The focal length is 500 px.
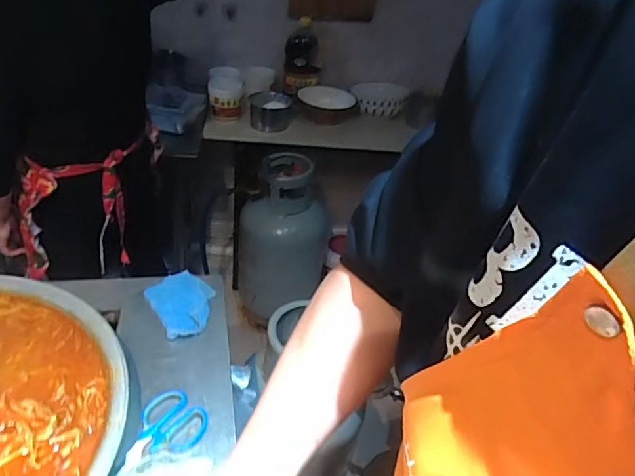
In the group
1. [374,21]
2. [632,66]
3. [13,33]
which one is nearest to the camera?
[632,66]

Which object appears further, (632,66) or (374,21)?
(374,21)

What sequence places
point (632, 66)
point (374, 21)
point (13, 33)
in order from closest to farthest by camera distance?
point (632, 66), point (13, 33), point (374, 21)

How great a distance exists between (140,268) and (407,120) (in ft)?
3.996

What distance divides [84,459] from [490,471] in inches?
22.42

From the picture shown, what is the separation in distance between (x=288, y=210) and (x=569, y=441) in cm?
146.6

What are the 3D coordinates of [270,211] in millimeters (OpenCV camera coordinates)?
(-159, -89, 1658)

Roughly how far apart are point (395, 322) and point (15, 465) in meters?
0.555

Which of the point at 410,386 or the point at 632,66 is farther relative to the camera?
the point at 410,386

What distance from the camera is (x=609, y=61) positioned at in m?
0.207

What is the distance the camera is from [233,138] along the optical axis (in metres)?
1.715

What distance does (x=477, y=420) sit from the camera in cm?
27.8

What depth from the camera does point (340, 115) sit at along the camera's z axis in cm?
181.5

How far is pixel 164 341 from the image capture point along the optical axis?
865 millimetres

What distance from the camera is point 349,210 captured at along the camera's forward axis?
215.6 cm

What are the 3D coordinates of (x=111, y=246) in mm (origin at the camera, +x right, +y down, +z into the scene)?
(-563, 24, 1320)

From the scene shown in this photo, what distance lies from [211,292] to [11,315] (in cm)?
35.4

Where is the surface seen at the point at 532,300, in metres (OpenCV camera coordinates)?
(0.103, 0.030, 0.249)

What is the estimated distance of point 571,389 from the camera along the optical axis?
236 mm

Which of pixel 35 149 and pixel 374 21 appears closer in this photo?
pixel 35 149

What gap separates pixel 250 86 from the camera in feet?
5.862

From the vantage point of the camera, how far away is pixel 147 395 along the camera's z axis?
0.765m

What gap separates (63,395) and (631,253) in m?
0.754
